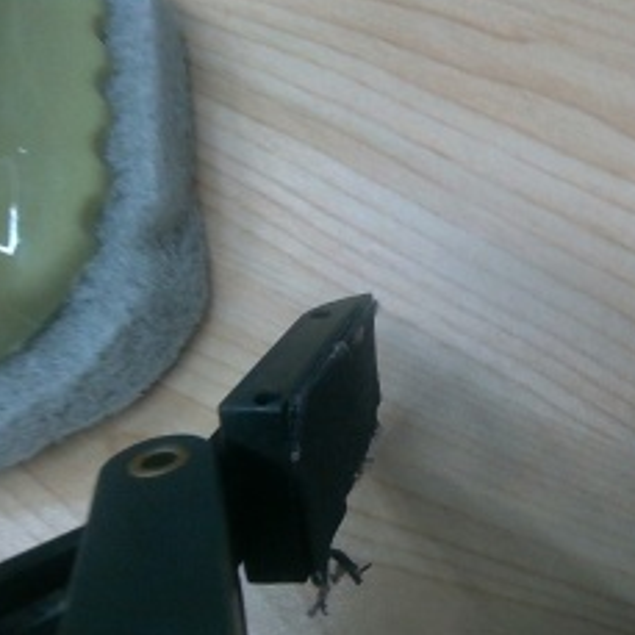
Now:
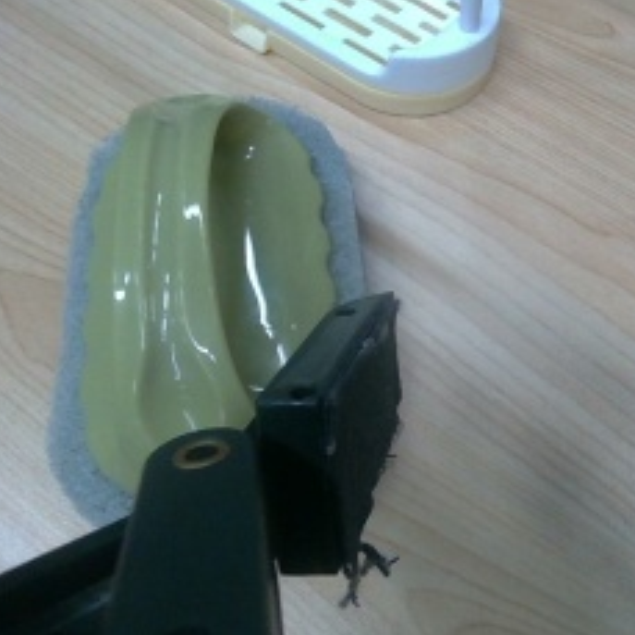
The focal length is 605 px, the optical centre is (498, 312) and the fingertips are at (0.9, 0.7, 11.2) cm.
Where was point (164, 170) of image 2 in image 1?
out of view
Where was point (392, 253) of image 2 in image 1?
[236, 98]
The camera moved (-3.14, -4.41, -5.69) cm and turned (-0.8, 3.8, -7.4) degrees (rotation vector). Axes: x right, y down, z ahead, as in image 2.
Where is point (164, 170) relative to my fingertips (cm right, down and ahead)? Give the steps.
Same point in image 1: out of view, so can't triangulate
Depth by eye ≈ 13.7 cm
Right of the camera = (x − centre x) × depth ÷ focal length = (164 − 498) × 13.7 ÷ 605 = -7.6 cm
Down from the camera = (y − centre y) × depth ÷ focal length = (170 − 312) × 13.7 ÷ 605 = -3.2 cm
Offset = (right, down, depth) − fingertips = (-7.6, -3.2, 13.7) − (0.9, 0.7, 11.2) = (-8.5, -3.9, 2.5) cm
Between the fingers? no
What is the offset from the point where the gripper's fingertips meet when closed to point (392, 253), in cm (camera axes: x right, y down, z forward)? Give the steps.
Same point in image 1: (236, 98)
Lens distortion: small
Corrected for the turn = (236, 98) rotated by (0.8, -3.8, 7.4) degrees = (217, 46)
Shift in y = 46 − 253 = -207 px
Pixels from centre = 46 − 312 = -266 px
Depth = (focal length × move down − pixels from centre × move ahead) ÷ shift = (605 × (-4.41) − (-266) × (-5.69)) ÷ (-207) = (-2668.05 − 1513.54) ÷ (-207) = -4181.59 ÷ (-207) = 20.2 cm
Right of the camera = (x − centre x) × depth ÷ focal length = (392 − 498) × 20.2 ÷ 605 = -3.5 cm
Down from the camera = (y − centre y) × depth ÷ focal length = (253 − 312) × 20.2 ÷ 605 = -2.0 cm
Offset = (right, down, depth) − fingertips = (-3.5, -2.0, 20.2) − (0.9, 0.7, 11.2) = (-4.4, -2.7, 9.0) cm
Between the fingers? no
